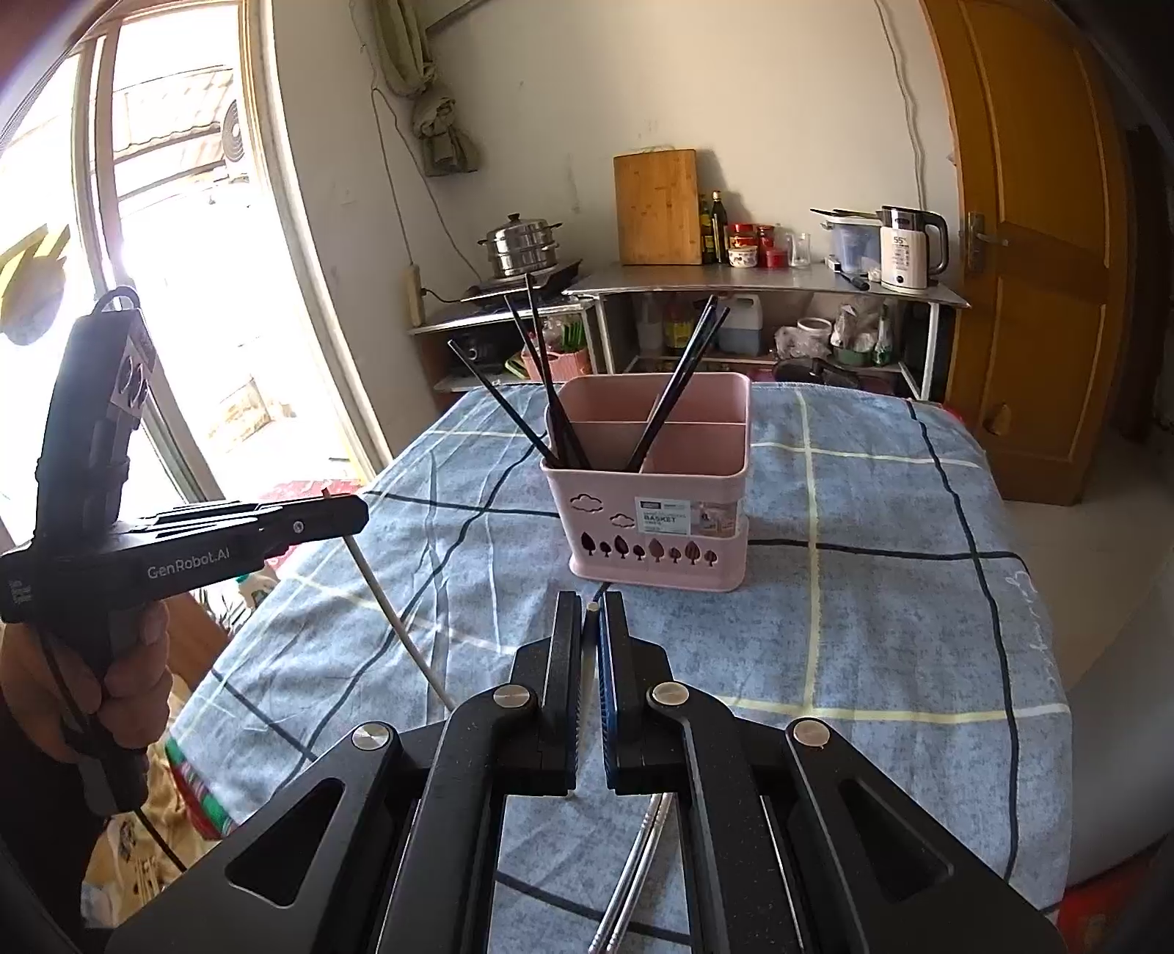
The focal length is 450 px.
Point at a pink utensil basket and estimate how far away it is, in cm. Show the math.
Location: (666, 525)
Edges: (547, 478), (745, 482)
Size in the image = sqrt((745 - 547)**2 + (482 - 478)**2) = 198 px
Real size ~ 14.0 cm
Distance from the camera = focal length * real size / size in the image = 450 * 14.0 / 198 = 31.8 cm
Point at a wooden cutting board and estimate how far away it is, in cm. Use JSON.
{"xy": [658, 216], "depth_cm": 137.6}
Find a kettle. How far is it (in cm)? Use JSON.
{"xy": [907, 266], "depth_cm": 84.5}
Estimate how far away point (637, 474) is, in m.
0.299
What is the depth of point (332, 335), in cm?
130.7
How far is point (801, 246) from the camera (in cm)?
123.8
